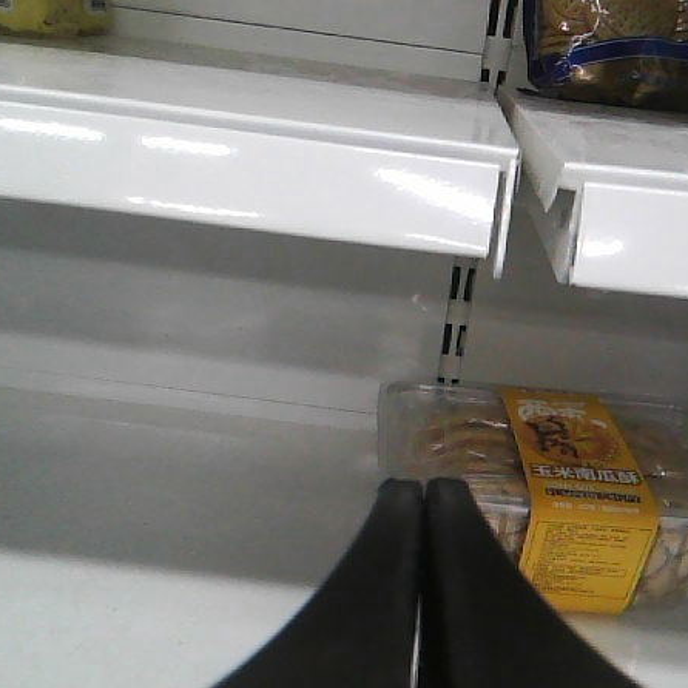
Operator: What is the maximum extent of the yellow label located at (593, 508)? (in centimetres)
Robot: 15.2 cm
